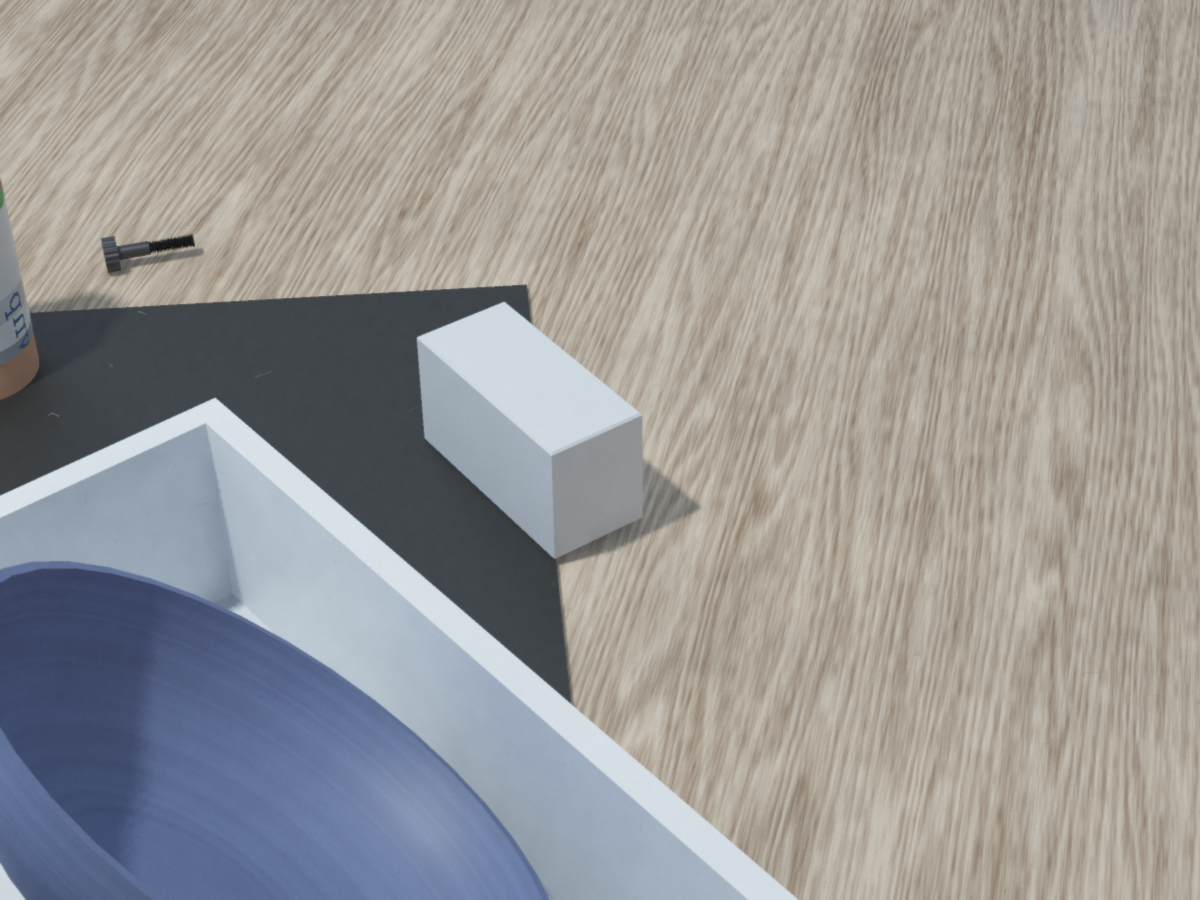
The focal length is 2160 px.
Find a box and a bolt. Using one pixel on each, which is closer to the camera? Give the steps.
Box: at (531, 428), depth ~ 72.0 cm
Bolt: at (139, 249), depth ~ 88.2 cm
Compare the depths: 72.0 < 88.2
Closer: box
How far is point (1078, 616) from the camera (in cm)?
71.7
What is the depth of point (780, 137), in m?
0.96
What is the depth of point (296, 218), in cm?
91.6
